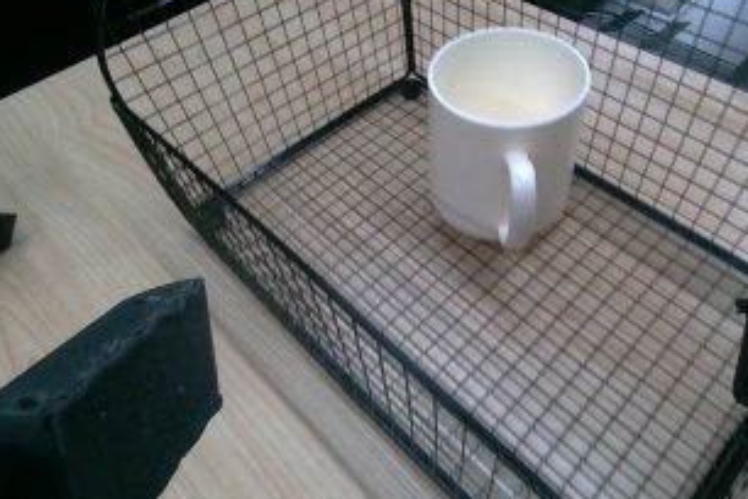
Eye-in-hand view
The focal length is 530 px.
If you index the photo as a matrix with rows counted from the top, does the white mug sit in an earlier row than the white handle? yes
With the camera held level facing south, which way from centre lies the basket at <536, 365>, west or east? west
